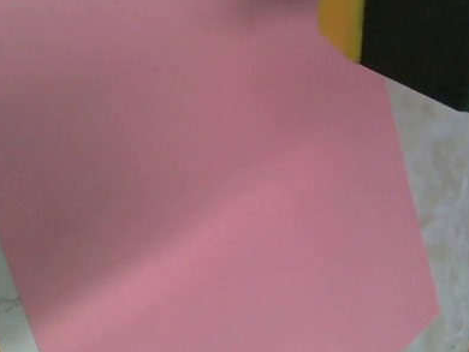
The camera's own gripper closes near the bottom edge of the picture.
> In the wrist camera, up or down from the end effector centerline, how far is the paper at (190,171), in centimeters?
Up 0.3 centimetres
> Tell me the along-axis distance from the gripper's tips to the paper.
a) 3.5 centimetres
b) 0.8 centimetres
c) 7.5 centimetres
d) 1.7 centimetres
c
